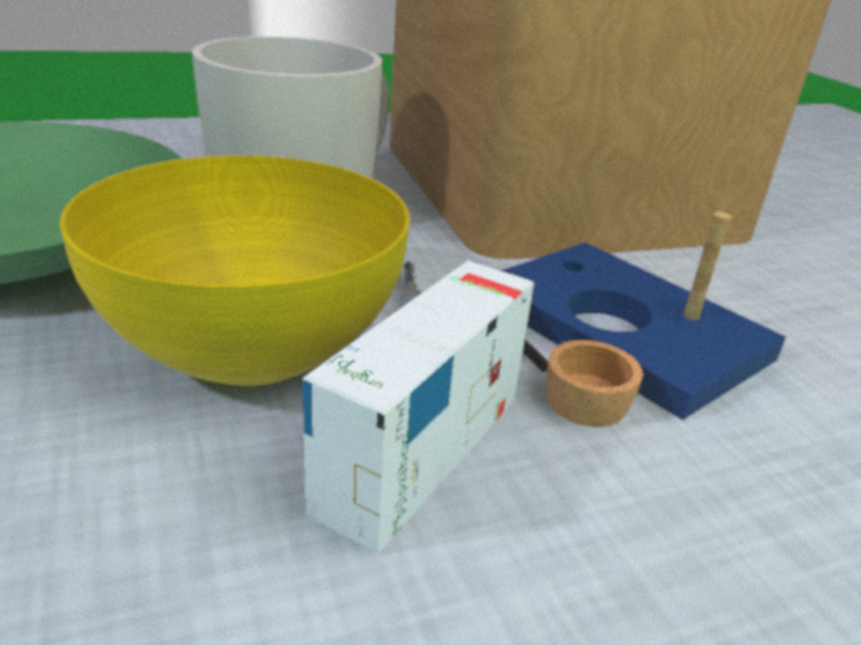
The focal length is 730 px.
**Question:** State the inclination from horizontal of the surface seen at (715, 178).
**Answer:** 90°.

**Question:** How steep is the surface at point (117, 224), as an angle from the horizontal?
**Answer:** 76°.

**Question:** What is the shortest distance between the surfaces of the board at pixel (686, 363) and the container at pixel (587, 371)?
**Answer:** 0.5cm.

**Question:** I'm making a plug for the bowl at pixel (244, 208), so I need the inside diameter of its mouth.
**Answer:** 11.3cm.

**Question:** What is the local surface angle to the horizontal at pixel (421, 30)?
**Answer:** 90°.

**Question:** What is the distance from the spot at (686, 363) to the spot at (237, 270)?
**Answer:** 18.6cm.

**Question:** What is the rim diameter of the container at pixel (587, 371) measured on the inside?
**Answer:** 2.7cm.

